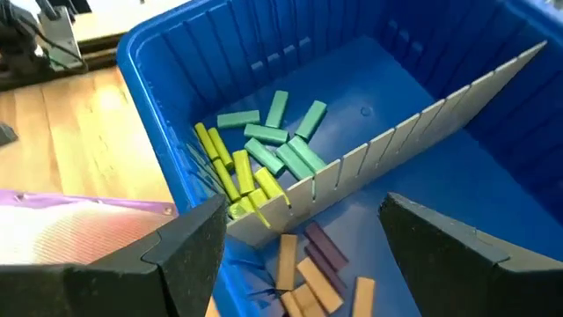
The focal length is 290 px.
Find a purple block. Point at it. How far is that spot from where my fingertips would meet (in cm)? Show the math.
Where the fingertips would meet: pixel (309, 208), depth ≈ 10.9 cm
Purple block: pixel (311, 251), depth ≈ 40.9 cm
Forward = object depth - fingertip depth = 40.9 - 10.9 = 30.0 cm
Right of the fingertips ≈ 3.2 cm
Down from the fingertips ≈ 11.3 cm
Total distance = √(forward² + right² + down²) = √(30.0² + 3.2² + 11.3²) = 32.2 cm
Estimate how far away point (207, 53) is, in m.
0.416
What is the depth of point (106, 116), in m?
0.518
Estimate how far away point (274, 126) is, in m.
0.495
